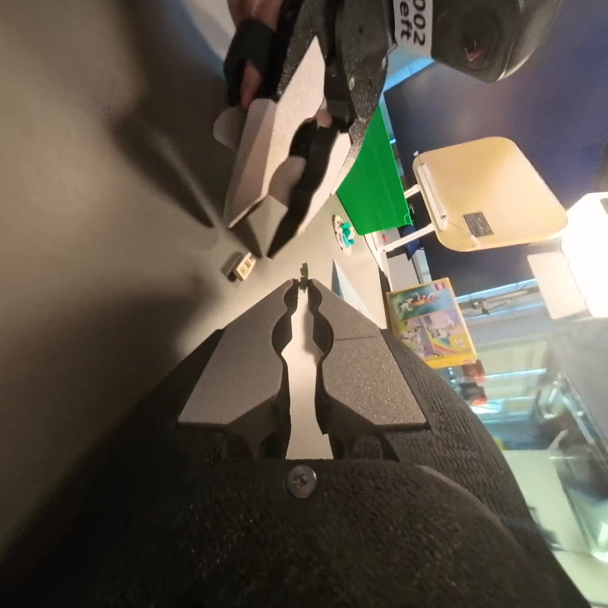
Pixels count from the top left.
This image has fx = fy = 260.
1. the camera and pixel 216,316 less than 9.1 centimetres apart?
no
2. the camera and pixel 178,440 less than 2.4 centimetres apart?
no
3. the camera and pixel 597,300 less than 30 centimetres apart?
no
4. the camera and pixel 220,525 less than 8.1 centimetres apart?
yes
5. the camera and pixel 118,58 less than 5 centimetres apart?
no
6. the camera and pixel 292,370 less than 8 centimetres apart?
no
